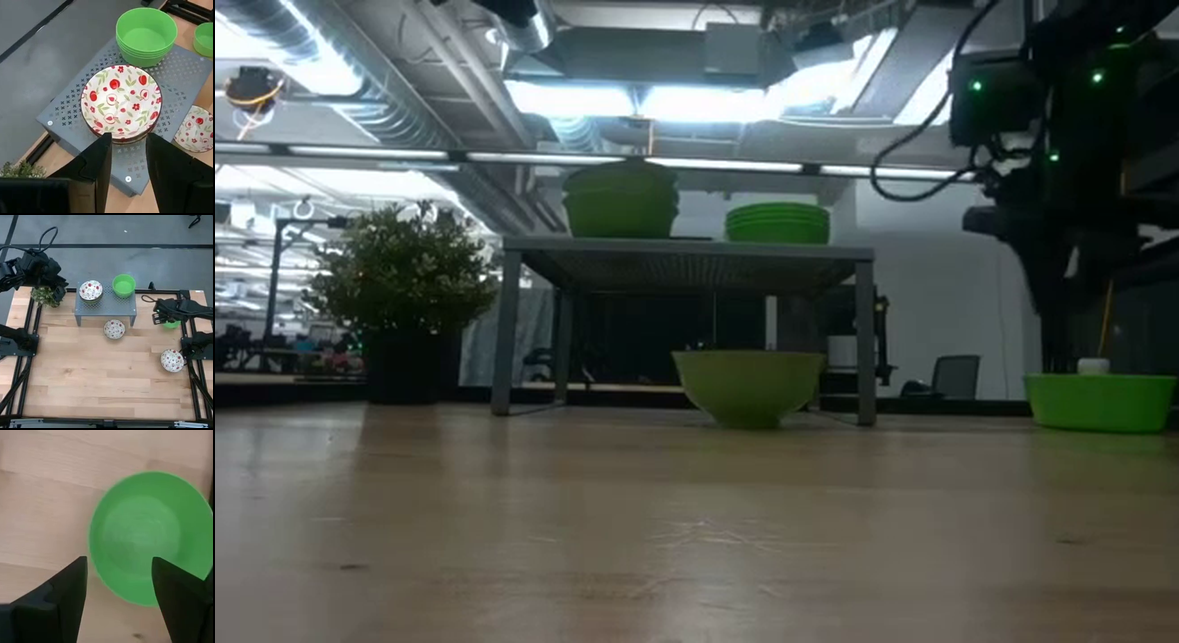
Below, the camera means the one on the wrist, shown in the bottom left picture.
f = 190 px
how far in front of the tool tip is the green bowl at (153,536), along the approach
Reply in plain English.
Roughly 0.103 m ahead of the tips.
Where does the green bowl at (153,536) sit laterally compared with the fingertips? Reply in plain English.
0.044 m right, roughly.
